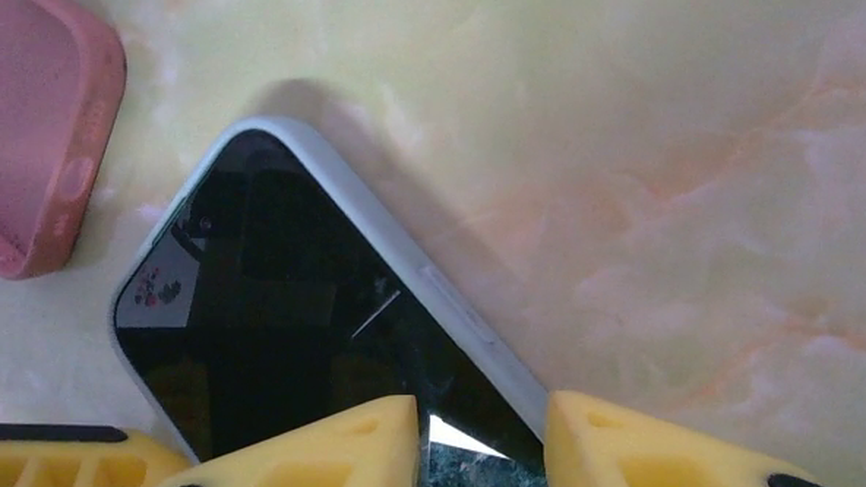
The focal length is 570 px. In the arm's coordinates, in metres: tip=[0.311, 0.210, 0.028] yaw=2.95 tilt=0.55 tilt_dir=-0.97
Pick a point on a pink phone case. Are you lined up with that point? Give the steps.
Pink phone case: at (44, 123)
Going straight down, the gripper lands at: (499, 402)
Error right in the picture ≈ -0.128 m
Error up in the picture ≈ 0.056 m
Picture right, in the arm's axes = (cos(yaw), sin(yaw)) = (cos(2.95), sin(2.95)) = (-0.982, 0.190)
Picture up, in the arm's axes = (-sin(yaw), cos(yaw)) = (-0.190, -0.982)
Move = error right · picture right + error up · picture up = -0.128 · (-0.982, 0.190) + 0.056 · (-0.190, -0.982) = (0.115, -0.079) m
Goal = tip + move = (0.311, 0.210) + (0.115, -0.079) = (0.426, 0.131) m
Distance to move = √(0.115² + (-0.079)²) = 0.140 m
Lined up (within 0.02 m)? 0.140 ≥ 0.02, so no
